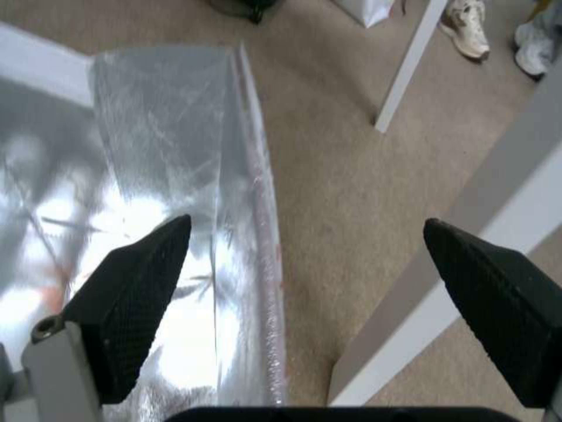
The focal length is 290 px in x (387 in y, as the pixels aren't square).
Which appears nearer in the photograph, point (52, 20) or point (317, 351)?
point (317, 351)

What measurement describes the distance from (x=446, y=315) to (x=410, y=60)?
0.544 m

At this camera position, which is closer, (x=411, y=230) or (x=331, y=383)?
(x=331, y=383)

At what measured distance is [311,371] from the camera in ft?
1.251

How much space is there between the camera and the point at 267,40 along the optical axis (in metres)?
0.819

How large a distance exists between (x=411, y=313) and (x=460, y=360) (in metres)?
0.312

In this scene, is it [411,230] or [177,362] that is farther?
[411,230]

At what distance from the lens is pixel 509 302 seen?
0.076 m

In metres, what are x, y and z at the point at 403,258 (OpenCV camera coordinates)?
(0.220, 0.061, 0.514)

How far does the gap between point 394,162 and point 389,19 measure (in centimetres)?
68.7

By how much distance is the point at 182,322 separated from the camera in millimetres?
378

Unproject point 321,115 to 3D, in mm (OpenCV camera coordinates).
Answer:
(99, -182, 704)

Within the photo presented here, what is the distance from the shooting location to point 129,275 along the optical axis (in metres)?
0.076

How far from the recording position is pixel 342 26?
0.976 m

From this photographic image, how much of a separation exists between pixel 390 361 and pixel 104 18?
2.749 ft

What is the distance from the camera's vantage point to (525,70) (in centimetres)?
119.8

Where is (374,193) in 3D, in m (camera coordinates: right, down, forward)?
(0.192, -0.032, 0.589)

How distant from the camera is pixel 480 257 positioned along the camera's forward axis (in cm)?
8.8

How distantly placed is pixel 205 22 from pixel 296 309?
2.201ft

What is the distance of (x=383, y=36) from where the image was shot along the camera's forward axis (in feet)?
3.352

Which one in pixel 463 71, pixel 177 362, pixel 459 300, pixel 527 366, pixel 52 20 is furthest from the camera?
pixel 463 71

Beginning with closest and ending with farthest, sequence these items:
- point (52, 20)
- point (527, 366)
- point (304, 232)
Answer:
1. point (527, 366)
2. point (304, 232)
3. point (52, 20)

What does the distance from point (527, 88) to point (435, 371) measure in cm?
112.9
